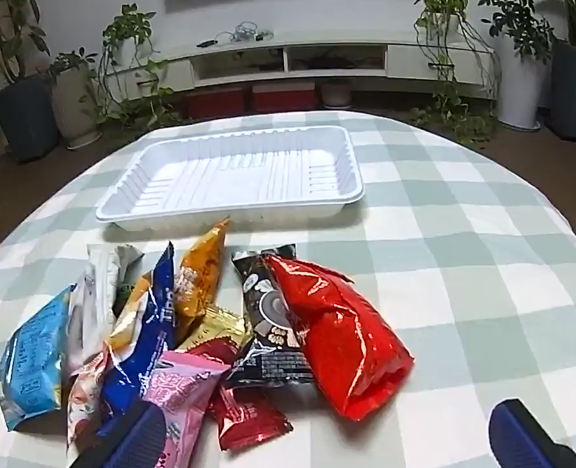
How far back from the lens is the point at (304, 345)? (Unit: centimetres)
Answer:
Roughly 22.9 centimetres.
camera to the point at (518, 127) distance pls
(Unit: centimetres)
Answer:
I'd estimate 176.9 centimetres.
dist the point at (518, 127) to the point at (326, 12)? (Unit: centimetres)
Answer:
I'd say 119.5 centimetres.
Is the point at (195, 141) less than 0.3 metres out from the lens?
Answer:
no
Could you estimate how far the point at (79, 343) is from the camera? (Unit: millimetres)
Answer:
Depth: 234 millimetres.
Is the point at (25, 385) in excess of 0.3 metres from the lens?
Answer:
no
